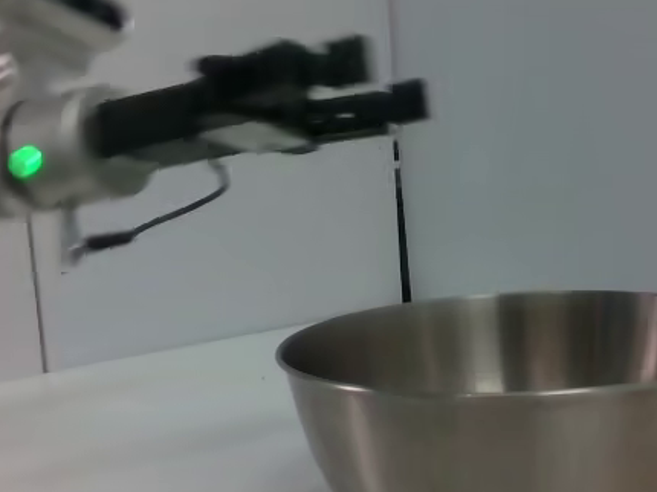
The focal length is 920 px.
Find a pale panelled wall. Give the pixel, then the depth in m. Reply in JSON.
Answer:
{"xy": [538, 64], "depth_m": 0.826}

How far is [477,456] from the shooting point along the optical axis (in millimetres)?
326

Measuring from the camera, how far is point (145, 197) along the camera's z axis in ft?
2.91

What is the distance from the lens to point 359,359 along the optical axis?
0.48 m

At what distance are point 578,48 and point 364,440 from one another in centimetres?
53.5

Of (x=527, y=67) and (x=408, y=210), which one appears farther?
(x=408, y=210)

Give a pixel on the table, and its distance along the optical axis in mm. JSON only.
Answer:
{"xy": [95, 491], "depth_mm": 518}

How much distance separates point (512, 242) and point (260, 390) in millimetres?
309

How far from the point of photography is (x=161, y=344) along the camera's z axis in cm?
90.7

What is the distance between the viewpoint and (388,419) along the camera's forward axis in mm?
337

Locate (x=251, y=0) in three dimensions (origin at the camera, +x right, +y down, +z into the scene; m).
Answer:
(-0.076, -0.243, 0.923)

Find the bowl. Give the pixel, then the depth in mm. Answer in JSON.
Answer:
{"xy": [532, 424], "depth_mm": 316}

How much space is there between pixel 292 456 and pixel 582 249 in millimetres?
378

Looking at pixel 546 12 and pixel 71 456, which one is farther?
pixel 546 12

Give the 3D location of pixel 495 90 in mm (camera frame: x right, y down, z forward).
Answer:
(160, -148, 880)

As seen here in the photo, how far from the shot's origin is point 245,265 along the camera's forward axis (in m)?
0.94

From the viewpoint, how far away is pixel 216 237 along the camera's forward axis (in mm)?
927

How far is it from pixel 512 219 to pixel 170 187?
33.2 cm

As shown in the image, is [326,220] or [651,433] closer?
[651,433]

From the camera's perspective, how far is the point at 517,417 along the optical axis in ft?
1.04
